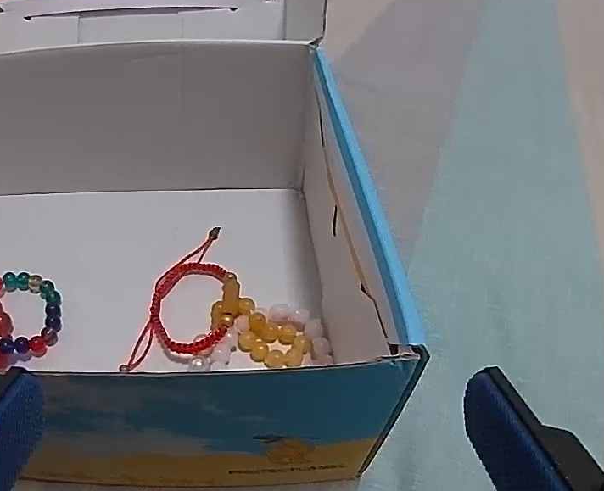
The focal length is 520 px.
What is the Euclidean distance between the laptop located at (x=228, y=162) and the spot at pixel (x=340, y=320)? I'd need a view that shows the laptop, and this one doesn't.
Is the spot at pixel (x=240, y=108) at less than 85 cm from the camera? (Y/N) Y
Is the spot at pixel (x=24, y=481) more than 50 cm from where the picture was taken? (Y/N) N
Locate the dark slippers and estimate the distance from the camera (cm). This photo doesn't show any dark slippers.
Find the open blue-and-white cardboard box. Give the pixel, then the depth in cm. (x=160, y=425), 17.9 cm
